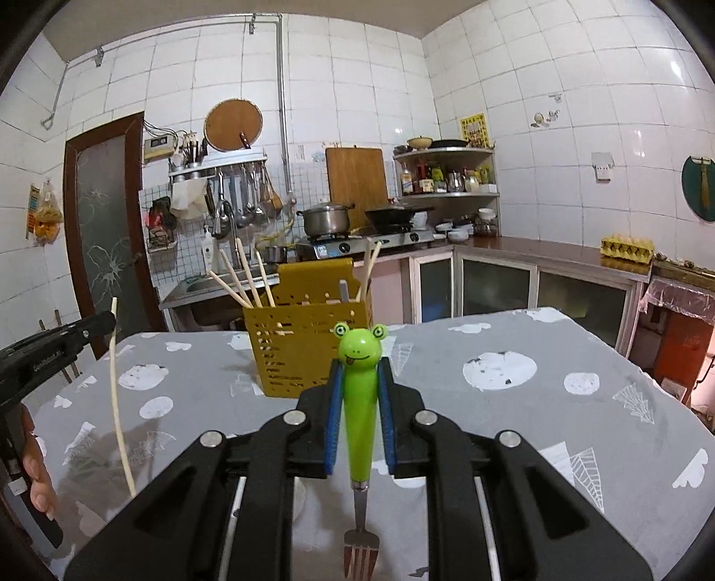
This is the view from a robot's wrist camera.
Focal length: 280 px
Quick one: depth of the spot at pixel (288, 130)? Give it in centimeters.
It's roughly 149.3 centimeters from the lens.
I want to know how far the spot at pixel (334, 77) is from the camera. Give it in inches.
Maybe 60.0 inches.
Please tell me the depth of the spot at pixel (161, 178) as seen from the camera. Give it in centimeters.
120.4 centimeters from the camera.
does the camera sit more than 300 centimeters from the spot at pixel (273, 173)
Nope.
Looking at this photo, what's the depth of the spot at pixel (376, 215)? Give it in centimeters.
Approximately 152.7 centimeters.
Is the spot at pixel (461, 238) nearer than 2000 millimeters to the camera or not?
Yep.
